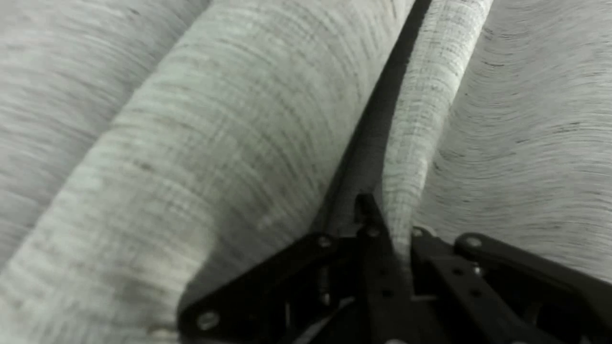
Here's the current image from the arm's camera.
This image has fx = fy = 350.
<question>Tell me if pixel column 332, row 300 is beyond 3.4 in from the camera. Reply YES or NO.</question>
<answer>YES</answer>
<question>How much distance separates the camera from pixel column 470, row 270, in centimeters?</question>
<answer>Around 9.9 cm.</answer>
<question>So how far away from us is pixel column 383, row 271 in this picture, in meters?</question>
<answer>Estimated at 0.098 m.</answer>
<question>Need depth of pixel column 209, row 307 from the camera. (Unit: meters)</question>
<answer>Estimated at 0.091 m.</answer>
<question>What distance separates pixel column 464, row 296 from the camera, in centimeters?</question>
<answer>The camera is 8.7 cm from pixel column 464, row 296.</answer>
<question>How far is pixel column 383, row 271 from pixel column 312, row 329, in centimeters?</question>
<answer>The distance is about 3.4 cm.</answer>
